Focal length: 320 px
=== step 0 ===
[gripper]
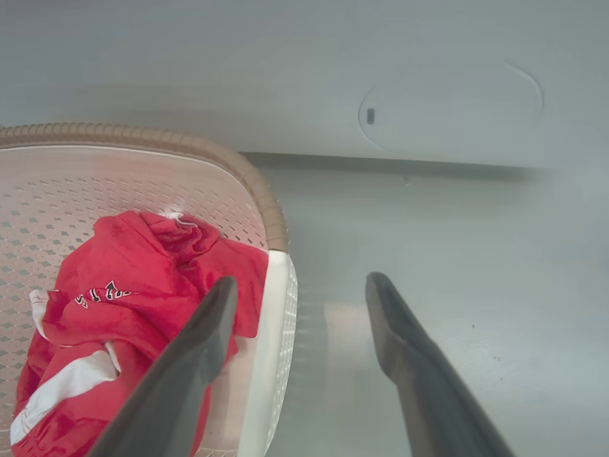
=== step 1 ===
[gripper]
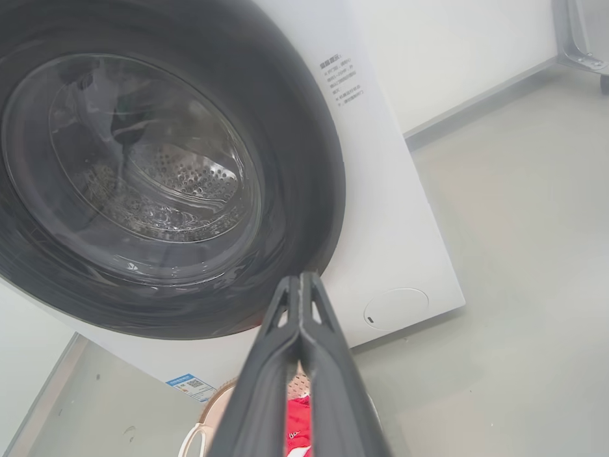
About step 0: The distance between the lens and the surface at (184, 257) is 8.5 in.
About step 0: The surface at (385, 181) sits 9.9 in from the camera.
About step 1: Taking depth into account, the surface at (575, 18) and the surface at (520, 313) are 28.8 in apart.
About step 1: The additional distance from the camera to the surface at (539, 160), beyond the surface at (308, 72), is 14.5 in.
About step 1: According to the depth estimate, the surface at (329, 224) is 14.1 in from the camera.
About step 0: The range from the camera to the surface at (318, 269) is 9.9 in.
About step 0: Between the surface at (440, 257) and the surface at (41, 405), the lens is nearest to the surface at (41, 405).
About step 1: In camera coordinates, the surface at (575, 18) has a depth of 29.8 in.
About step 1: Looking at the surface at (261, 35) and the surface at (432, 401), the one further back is the surface at (432, 401).
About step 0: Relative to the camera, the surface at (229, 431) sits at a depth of 8.4 in.
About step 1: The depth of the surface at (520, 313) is 19.1 in.
